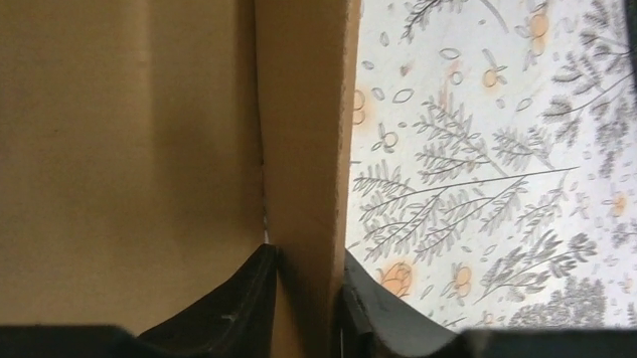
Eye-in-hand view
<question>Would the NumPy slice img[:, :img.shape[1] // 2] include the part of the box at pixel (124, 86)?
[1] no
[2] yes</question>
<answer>2</answer>
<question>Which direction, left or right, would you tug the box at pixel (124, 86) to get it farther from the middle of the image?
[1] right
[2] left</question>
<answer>2</answer>
